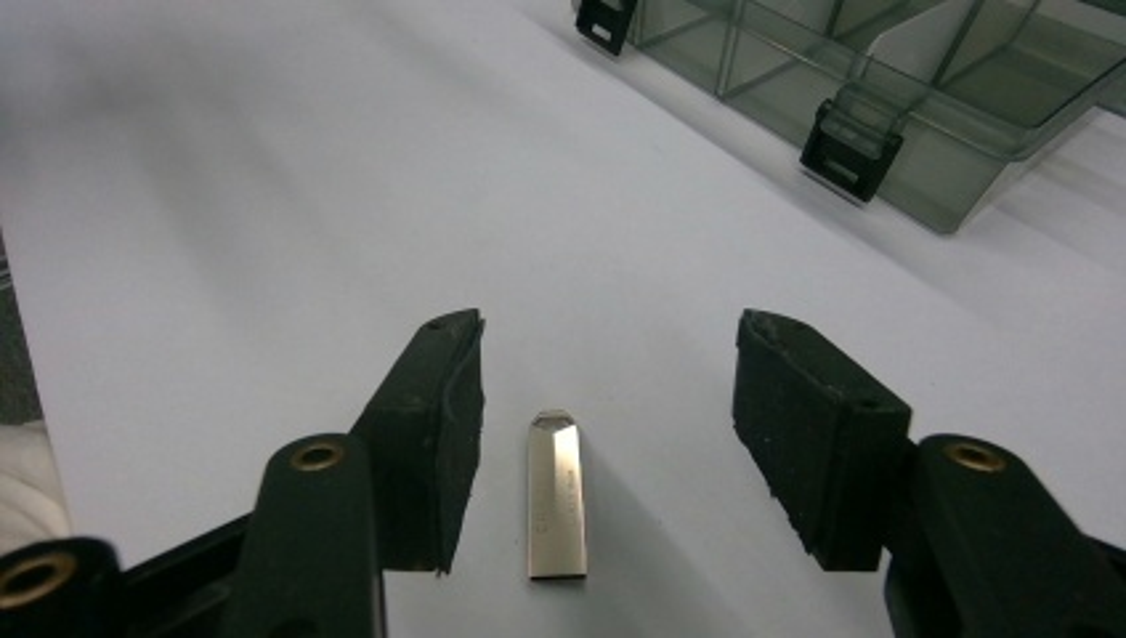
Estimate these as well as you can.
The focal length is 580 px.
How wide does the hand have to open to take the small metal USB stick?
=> 12 mm
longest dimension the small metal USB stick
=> 38 mm
